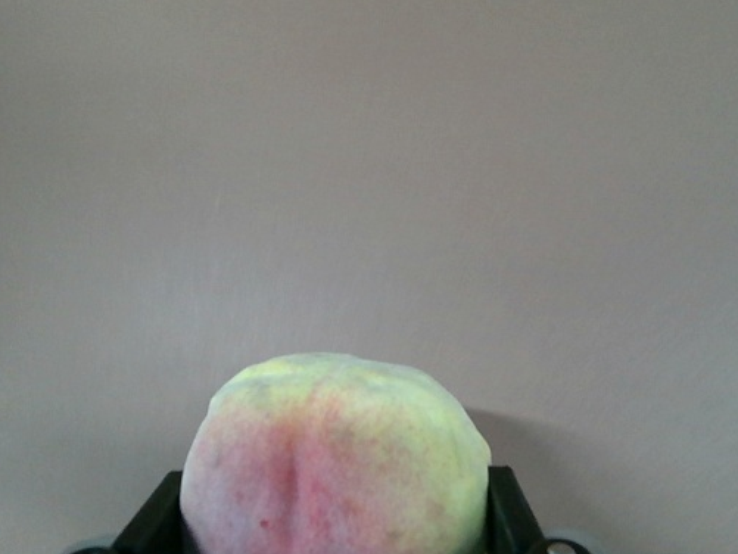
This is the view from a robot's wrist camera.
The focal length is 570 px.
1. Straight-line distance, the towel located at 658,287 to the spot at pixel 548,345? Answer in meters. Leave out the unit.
Not found
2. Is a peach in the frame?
Yep
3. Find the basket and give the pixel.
Not in frame
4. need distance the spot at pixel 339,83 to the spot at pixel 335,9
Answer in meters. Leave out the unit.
0.043
